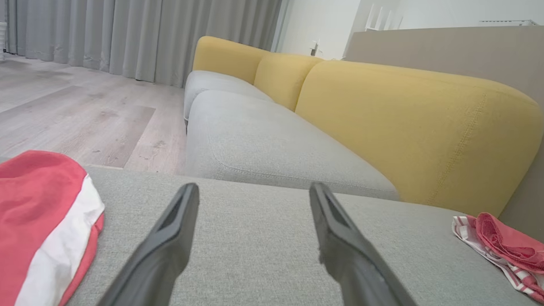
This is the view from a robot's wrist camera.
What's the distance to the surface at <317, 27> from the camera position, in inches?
95.7 in
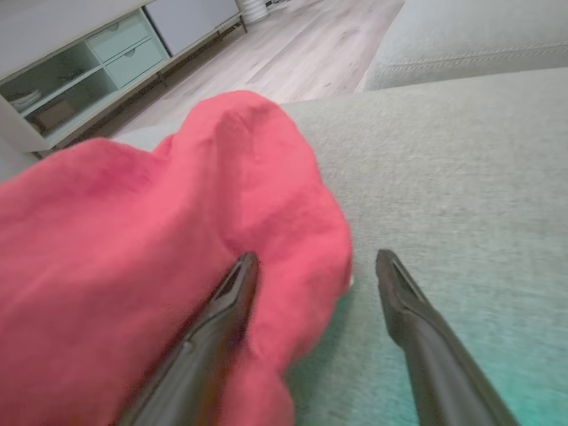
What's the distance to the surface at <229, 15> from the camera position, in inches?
101.3 in
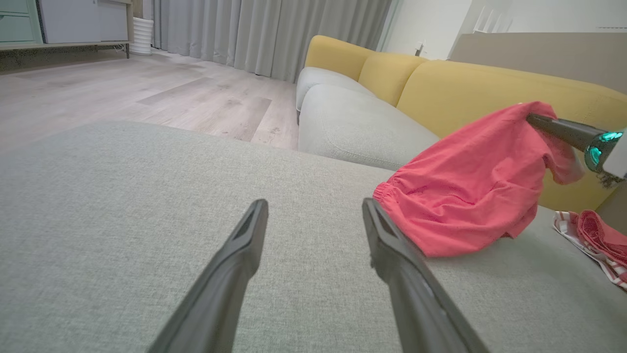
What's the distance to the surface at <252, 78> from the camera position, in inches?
117.7 in
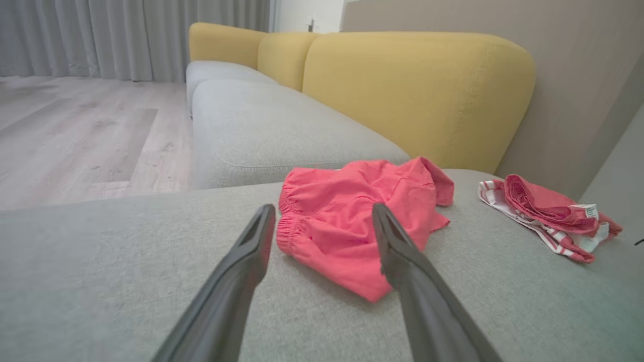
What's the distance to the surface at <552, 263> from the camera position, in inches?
10.7 in
